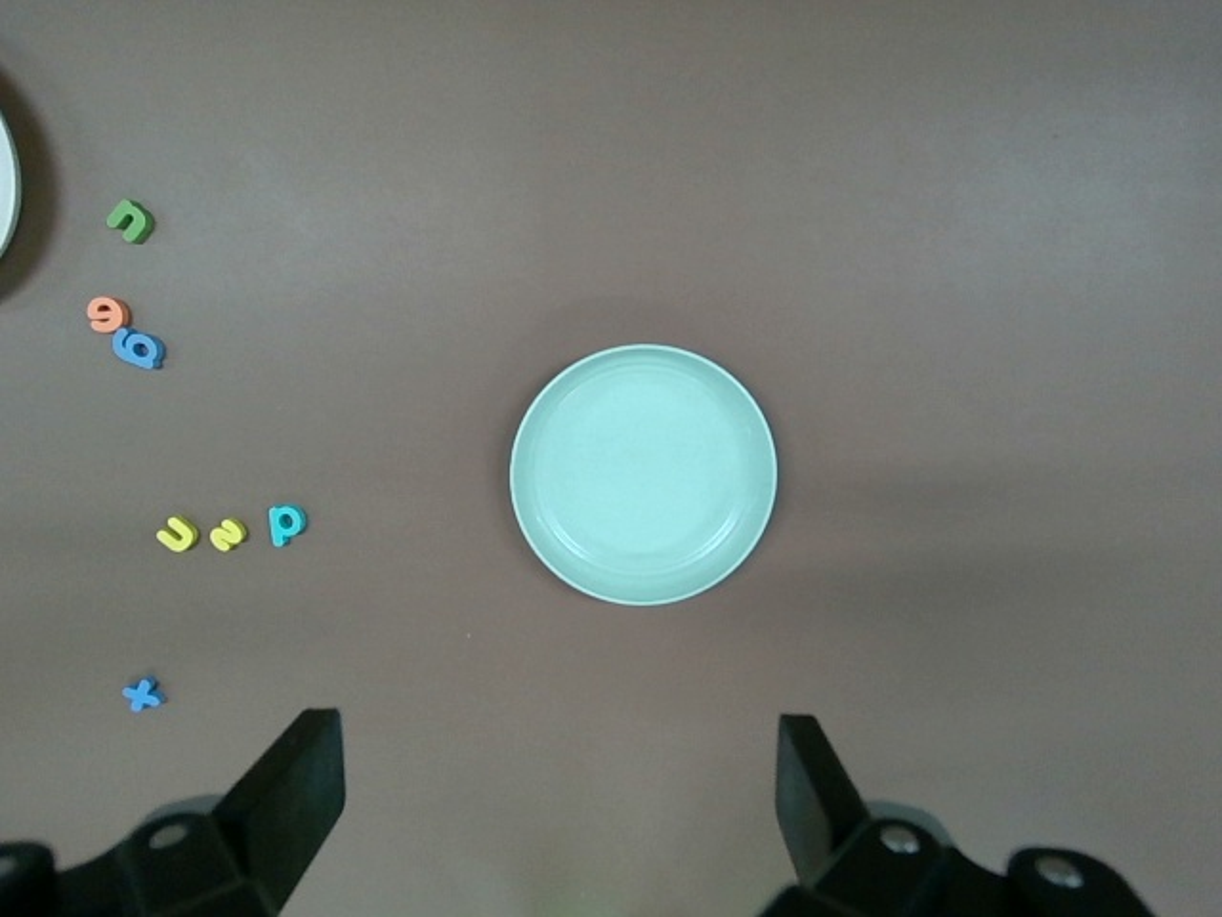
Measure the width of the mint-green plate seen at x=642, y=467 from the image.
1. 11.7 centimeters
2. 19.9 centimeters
2

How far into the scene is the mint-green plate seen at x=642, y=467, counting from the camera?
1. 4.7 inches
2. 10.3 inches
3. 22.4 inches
3

